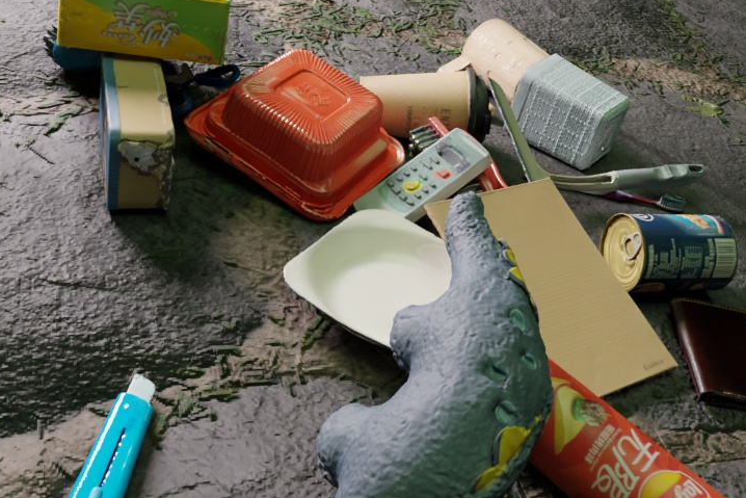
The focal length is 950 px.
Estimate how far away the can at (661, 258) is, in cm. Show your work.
Edges: (600, 252), (737, 252)
True size across the view ≈ 13.1 cm
Size in pixels = 737 − 600 = 137 px
Distance from the camera = focal length × true size / size in pixels = 950 × 13.1 / 137 = 90.8 cm
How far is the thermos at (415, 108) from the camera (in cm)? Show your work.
Edges: (359, 79), (489, 131)
True size across the view ≈ 15.5 cm
Size in pixels = √((489 − 359)² + (131 − 79)²) = 140 px
Distance from the camera = focal length × true size / size in pixels = 950 × 15.5 / 140 = 105.2 cm
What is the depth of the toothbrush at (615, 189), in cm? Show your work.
Edges: (543, 175), (700, 175)
True size across the view ≈ 17.4 cm
Size in pixels = 700 − 543 = 157 px
Distance from the camera = focal length × true size / size in pixels = 950 × 17.4 / 157 = 105.3 cm
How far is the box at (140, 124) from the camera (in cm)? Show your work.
Edges: (134, 57), (140, 209)
True size across the view ≈ 14.2 cm
Size in pixels = √((140 − 134)² + (209 − 57)²) = 152 px
Distance from the camera = focal length × true size / size in pixels = 950 × 14.2 / 152 = 88.8 cm
